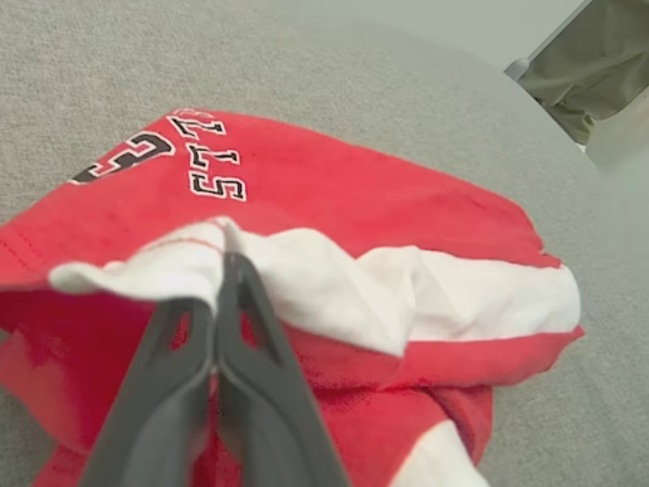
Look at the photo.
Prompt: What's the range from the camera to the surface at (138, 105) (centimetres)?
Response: 26.4 centimetres

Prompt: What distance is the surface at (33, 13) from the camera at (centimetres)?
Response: 26.4 centimetres

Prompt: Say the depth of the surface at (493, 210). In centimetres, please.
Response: 28.8 centimetres

